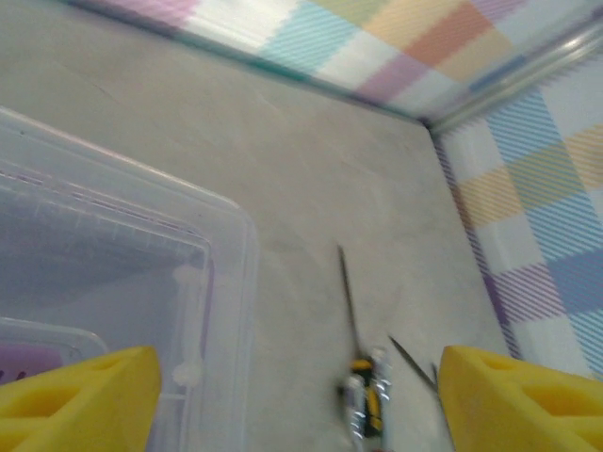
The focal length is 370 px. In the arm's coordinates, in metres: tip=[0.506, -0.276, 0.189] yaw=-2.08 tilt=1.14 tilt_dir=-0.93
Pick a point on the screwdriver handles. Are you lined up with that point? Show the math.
Screwdriver handles: pixel (366, 407)
Where the gripper would land if it went straight down: (99, 406)
Offset right in the picture ≈ 0.208 m
Offset up in the picture ≈ 0.007 m
Picture right, in the arm's axes = (cos(yaw), sin(yaw)) = (cos(-2.08), sin(-2.08)) = (-0.487, -0.873)
Picture up, in the arm's axes = (-sin(yaw), cos(yaw)) = (0.873, -0.487)
Move = offset right × picture right + offset up × picture up = 0.208 × (-0.487, -0.873) + 0.007 × (0.873, -0.487) = (-0.095, -0.185) m
Goal = tip + move = (0.506, -0.276) + (-0.095, -0.185) = (0.411, -0.461) m
Distance to move = √((-0.095)² + (-0.185)²) = 0.208 m
Lined up (within 0.02 m)? 0.208 ≥ 0.02, so no
